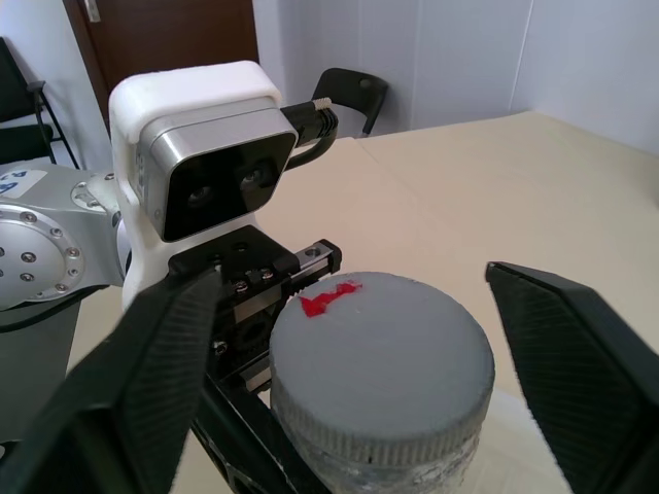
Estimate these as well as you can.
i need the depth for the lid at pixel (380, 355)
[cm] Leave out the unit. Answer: 8.0
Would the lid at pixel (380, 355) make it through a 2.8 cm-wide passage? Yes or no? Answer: No.
